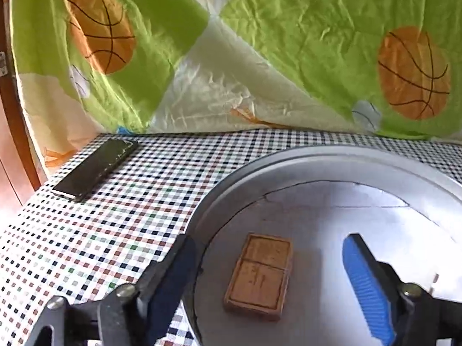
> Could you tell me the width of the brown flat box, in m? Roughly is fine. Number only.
0.04
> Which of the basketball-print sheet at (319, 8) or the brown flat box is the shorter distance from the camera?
brown flat box
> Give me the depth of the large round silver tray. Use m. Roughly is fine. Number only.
0.27
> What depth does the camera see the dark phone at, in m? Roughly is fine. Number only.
0.33
